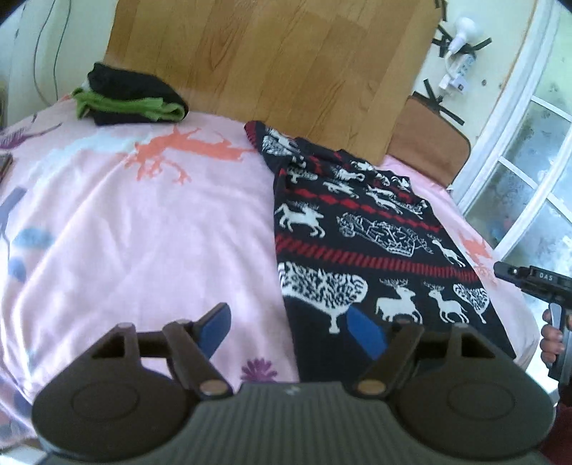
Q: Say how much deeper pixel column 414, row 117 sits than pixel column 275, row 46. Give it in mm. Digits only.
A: 144
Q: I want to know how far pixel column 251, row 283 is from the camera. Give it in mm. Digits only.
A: 208
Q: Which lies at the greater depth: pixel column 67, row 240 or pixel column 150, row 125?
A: pixel column 150, row 125
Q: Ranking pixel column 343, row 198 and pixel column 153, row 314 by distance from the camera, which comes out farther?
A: pixel column 343, row 198
